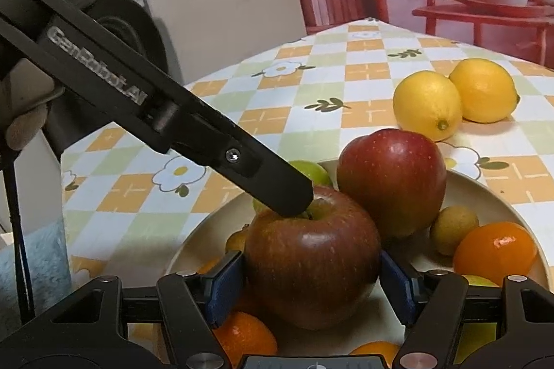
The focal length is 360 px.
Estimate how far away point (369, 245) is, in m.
0.131
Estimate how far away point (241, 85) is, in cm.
46.8
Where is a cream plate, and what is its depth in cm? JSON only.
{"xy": [499, 201], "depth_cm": 18.5}
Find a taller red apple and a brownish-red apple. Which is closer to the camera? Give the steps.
Taller red apple: at (392, 181), depth ~ 16.8 cm
Brownish-red apple: at (311, 264), depth ~ 12.1 cm
Depths: 12.1 < 16.8
Closer to the camera: brownish-red apple
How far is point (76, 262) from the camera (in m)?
0.242
